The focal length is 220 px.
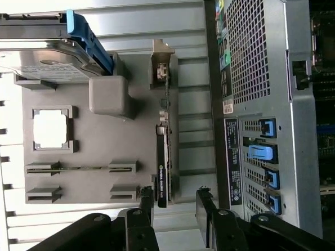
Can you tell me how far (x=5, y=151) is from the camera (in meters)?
0.31

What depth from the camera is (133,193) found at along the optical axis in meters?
0.29

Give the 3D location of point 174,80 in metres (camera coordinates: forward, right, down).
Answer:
(0.311, 0.009, -0.063)

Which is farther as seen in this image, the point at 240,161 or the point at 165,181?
the point at 240,161

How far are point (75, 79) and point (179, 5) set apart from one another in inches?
7.07

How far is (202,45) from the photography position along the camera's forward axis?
317mm

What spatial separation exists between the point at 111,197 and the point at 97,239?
0.679ft

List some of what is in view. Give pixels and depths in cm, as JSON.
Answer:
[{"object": "tray", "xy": [96, 149], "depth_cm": 30.7}]

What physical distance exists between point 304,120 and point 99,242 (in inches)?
5.71

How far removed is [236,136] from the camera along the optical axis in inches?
11.88

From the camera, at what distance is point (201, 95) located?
31.8 centimetres

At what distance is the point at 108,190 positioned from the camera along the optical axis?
307 mm

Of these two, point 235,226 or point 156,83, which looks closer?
point 235,226

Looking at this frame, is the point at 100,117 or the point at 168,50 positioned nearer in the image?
the point at 168,50

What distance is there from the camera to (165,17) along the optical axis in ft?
1.04

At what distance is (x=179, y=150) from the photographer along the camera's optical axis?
317 mm

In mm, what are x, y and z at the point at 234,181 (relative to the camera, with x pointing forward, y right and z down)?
(302, 91, 76)

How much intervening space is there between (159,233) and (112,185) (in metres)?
0.10
